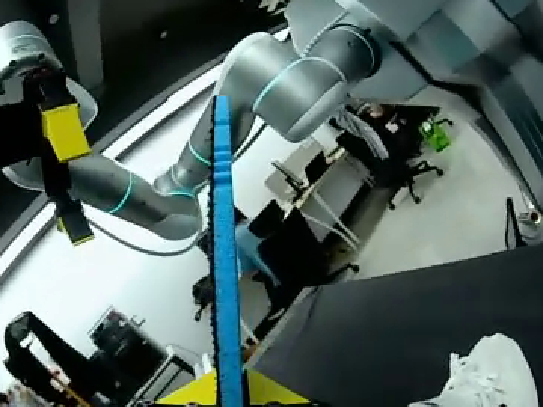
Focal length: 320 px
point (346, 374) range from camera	0.55 m
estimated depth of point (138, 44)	3.12 m
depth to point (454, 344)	0.40 m
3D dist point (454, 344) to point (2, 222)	3.41 m
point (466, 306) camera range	0.44 m
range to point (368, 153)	2.83 m
